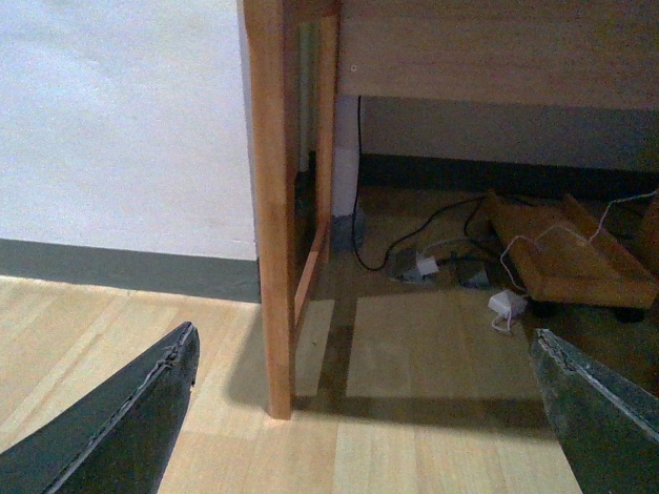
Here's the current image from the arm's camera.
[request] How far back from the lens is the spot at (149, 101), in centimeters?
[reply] approximately 69.5 centimeters
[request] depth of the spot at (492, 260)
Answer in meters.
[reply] approximately 1.087 meters
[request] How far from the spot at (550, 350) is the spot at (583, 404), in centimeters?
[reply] approximately 1.4 centimeters
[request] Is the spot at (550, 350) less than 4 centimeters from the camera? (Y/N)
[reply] N
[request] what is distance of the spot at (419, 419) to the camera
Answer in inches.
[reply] approximately 26.2 inches
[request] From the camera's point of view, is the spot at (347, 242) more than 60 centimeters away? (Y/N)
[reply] Y
